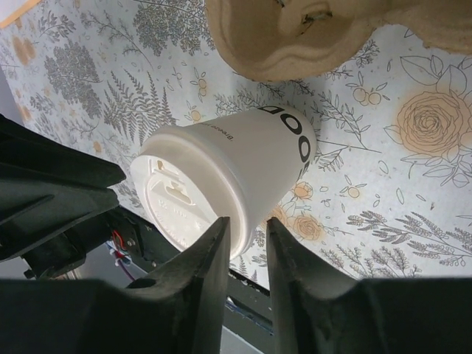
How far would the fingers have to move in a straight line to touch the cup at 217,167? Approximately 1.4 inches
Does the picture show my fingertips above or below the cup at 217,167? Below
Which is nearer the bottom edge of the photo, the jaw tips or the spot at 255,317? The spot at 255,317
